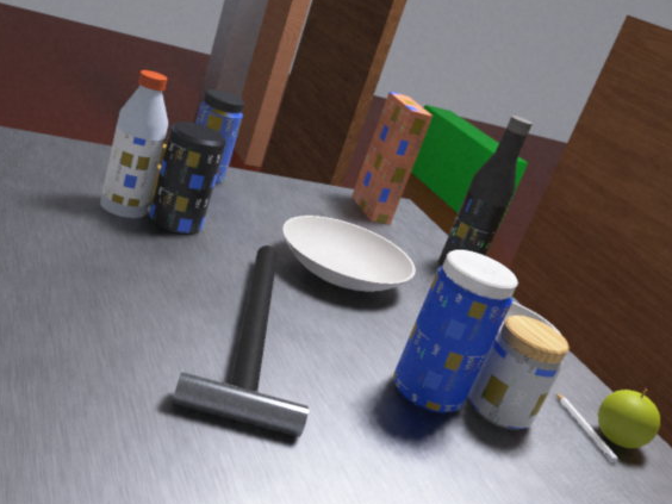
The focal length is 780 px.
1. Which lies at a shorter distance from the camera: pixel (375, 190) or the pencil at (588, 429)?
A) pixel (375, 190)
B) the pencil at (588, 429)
B
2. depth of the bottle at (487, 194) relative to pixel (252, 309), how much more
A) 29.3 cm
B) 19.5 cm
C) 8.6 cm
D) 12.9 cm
A
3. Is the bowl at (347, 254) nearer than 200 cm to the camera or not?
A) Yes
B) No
A
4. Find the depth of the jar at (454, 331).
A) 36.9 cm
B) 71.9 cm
B
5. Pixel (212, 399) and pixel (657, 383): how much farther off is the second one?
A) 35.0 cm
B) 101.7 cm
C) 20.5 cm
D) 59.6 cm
D
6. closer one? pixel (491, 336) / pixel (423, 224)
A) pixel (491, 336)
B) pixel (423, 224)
A
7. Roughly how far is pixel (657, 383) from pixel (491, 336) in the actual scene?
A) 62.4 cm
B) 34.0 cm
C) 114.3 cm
A
